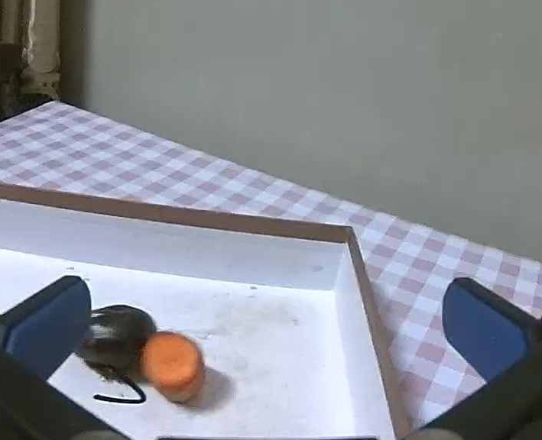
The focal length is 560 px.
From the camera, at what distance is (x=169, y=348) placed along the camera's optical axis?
248 millimetres

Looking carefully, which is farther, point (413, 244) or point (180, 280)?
point (413, 244)

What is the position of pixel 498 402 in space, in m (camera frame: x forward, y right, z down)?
(0.069, 0.030, 0.025)

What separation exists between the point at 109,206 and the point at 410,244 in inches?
8.47

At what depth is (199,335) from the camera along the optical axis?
0.972ft

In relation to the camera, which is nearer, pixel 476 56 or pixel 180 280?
pixel 180 280

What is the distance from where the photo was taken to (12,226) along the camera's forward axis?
323 millimetres

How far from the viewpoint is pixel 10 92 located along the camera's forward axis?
23.20 inches

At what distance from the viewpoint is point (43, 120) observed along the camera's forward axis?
0.54m

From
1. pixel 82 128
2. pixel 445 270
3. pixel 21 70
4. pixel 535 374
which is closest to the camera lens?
pixel 535 374

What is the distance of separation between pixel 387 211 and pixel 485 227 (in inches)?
3.46

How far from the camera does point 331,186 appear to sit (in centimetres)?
51.5

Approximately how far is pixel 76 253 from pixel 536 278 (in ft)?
1.03

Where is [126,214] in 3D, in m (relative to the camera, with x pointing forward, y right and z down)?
(0.323, -0.083, -0.002)

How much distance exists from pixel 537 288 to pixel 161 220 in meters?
0.26

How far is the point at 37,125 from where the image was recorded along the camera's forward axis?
1.716ft

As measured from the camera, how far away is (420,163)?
0.47m

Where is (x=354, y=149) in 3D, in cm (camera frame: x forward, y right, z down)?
(49.1, 7.3, -6.1)

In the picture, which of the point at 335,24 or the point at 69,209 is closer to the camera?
the point at 69,209

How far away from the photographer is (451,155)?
450 mm

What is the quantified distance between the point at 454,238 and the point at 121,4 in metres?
0.41

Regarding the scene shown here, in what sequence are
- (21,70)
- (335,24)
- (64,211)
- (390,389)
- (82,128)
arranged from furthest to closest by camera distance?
(21,70) → (82,128) → (335,24) → (64,211) → (390,389)

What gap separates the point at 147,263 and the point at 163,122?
29.0 cm
